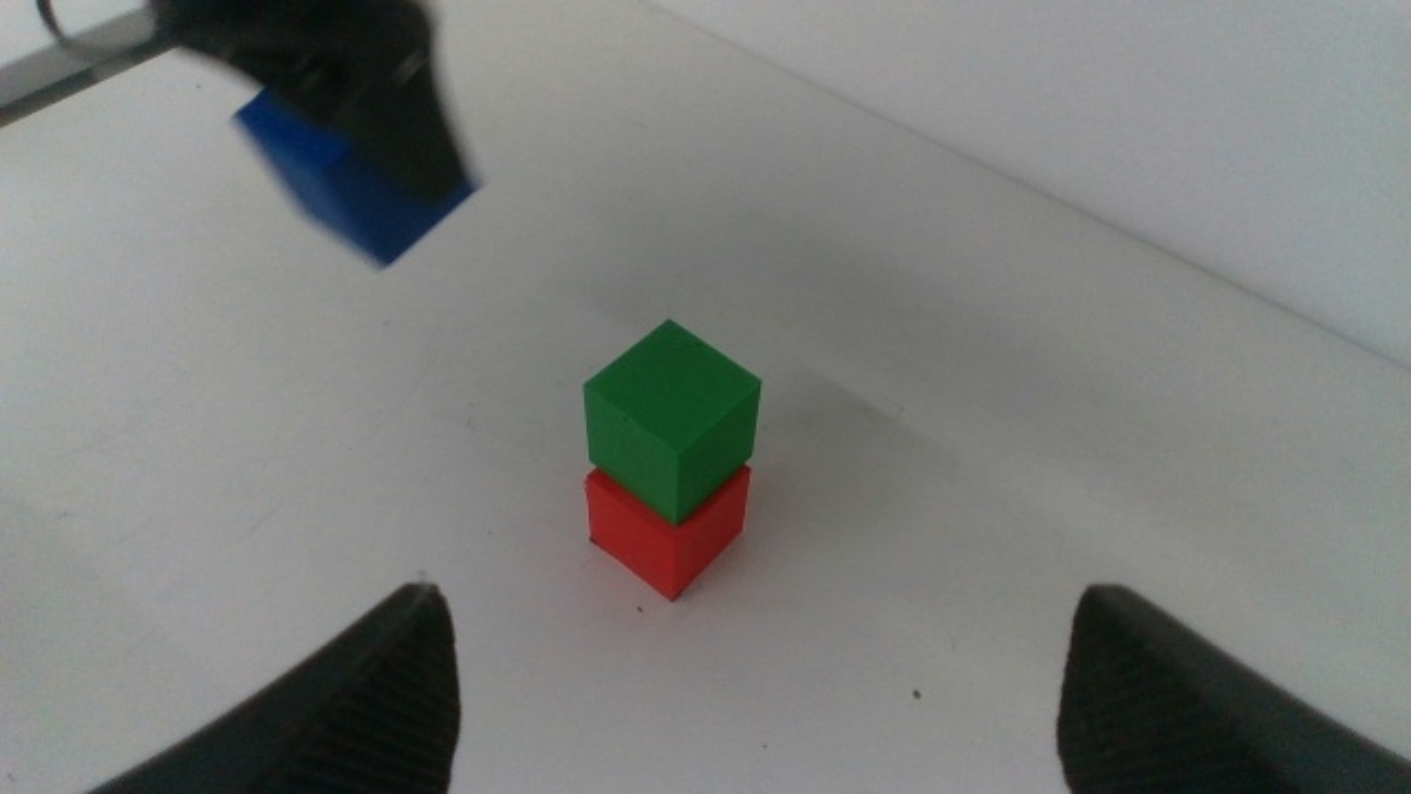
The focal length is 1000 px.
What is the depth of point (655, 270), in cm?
56.3
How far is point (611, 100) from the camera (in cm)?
65.7
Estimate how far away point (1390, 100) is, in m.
0.47
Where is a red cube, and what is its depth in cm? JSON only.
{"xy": [669, 550], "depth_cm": 40.5}
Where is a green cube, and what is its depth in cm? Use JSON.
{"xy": [673, 395], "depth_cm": 37.0}
